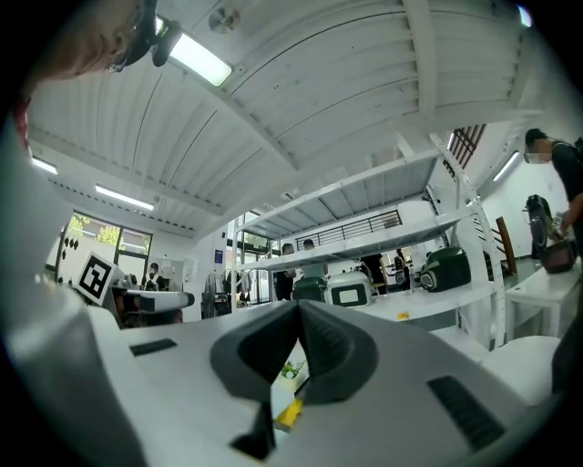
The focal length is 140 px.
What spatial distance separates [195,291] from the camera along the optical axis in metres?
3.272

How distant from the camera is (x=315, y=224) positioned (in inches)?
61.96

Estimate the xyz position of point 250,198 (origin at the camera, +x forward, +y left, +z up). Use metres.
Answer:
(2.350, 0.790, 0.587)

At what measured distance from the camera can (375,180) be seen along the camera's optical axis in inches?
34.21

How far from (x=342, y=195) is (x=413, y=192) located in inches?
29.41

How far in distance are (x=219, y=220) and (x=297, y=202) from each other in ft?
8.385

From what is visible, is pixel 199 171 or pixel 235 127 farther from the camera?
pixel 199 171

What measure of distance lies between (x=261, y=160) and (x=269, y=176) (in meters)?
0.363

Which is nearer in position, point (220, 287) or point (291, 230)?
point (291, 230)

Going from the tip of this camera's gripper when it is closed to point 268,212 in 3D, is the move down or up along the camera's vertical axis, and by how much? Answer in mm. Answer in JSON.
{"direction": "up", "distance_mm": 221}

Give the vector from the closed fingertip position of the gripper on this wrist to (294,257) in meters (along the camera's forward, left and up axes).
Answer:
(0.841, -0.003, -0.132)

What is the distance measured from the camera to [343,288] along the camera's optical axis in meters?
0.882

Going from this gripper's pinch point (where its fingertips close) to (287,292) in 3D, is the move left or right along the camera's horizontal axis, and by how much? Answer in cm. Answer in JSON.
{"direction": "left", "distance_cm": 11.2}

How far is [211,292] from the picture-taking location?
1.575m

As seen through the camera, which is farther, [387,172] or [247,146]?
[247,146]

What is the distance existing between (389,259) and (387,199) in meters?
4.891

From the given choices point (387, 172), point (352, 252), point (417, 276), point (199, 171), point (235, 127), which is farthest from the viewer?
point (417, 276)

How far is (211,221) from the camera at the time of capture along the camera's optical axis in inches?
124.65

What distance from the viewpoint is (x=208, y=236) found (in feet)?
13.962

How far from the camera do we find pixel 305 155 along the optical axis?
185.2cm

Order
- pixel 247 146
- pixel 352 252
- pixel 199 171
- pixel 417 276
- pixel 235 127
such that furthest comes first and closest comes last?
pixel 417 276, pixel 199 171, pixel 247 146, pixel 235 127, pixel 352 252

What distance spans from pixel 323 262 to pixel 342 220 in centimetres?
50.0

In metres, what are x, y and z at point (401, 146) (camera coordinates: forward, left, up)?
(1.248, -1.273, 1.020)

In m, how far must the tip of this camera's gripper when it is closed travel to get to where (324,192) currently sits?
0.937

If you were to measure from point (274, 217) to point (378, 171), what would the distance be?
37.45 inches

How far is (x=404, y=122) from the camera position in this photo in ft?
3.704

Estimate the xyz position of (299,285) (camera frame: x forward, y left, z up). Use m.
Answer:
(1.106, -0.034, -0.451)
